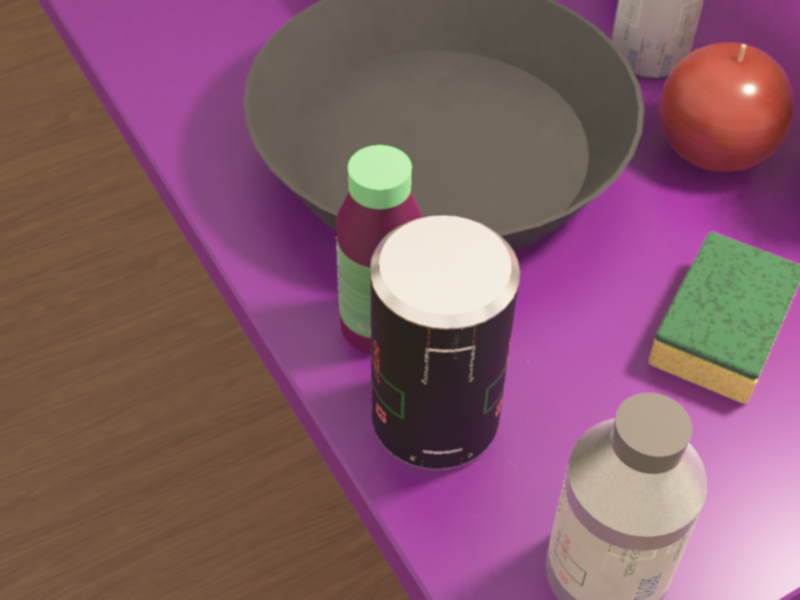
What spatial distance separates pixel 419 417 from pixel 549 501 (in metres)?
0.083

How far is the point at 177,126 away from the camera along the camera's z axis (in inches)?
29.63

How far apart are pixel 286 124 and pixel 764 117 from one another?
288mm

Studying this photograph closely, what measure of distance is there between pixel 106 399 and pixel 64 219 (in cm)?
33.3

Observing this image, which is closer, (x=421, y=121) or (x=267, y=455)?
(x=421, y=121)

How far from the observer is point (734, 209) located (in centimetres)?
71.2

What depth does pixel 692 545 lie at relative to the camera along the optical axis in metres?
0.566

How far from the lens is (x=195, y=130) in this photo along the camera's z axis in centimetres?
75.0

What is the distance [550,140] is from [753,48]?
5.22 inches

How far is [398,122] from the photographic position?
29.61 inches

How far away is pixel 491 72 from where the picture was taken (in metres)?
0.785

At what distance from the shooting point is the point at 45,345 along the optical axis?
60.81 inches

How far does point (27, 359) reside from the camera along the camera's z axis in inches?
60.22

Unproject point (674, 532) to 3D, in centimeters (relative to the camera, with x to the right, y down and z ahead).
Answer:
(11.1, 9.4, 47.6)

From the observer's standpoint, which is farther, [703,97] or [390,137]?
[390,137]

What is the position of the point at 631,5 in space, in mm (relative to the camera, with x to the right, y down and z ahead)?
(149, -189, 754)

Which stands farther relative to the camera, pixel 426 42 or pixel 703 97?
pixel 426 42
